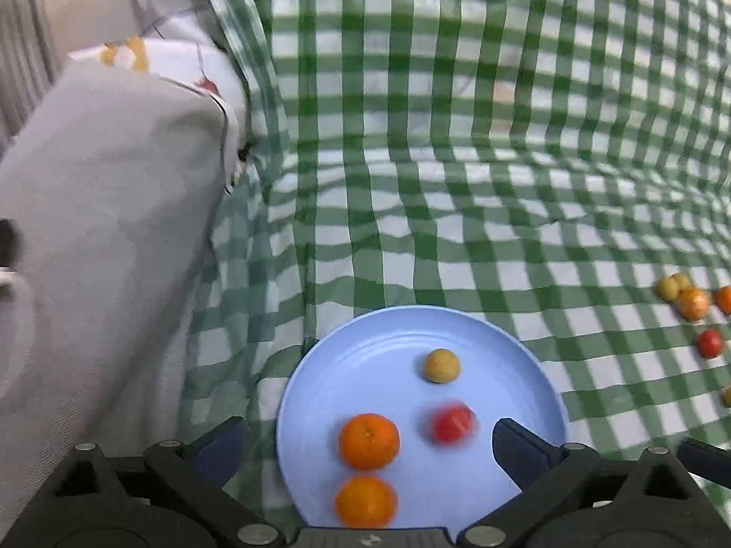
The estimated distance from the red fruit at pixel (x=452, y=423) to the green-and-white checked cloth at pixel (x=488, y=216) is 0.250m.
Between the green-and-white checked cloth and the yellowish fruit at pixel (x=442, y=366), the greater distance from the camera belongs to the green-and-white checked cloth.
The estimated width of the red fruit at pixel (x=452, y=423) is 0.032m.
